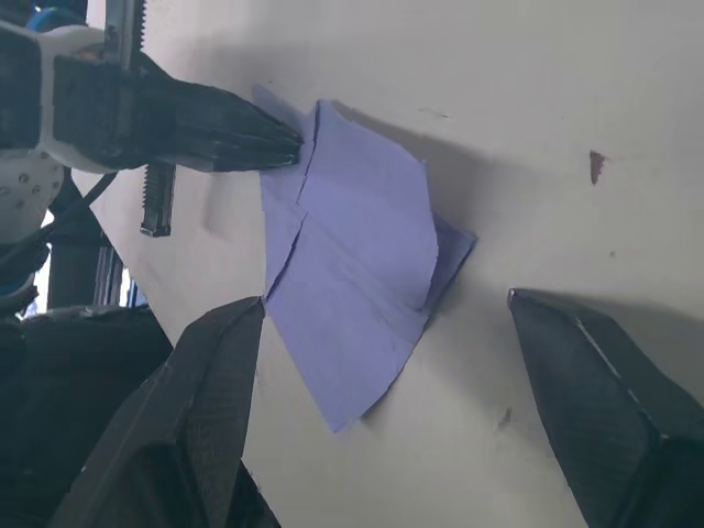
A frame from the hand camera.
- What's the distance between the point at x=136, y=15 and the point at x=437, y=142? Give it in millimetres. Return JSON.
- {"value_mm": 134}
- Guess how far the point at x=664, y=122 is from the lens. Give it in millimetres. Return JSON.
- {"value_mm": 82}
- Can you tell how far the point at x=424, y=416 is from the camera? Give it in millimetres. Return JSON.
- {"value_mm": 118}
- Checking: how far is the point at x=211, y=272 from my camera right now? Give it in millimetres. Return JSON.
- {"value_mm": 229}
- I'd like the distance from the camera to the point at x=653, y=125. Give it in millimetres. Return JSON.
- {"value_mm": 84}
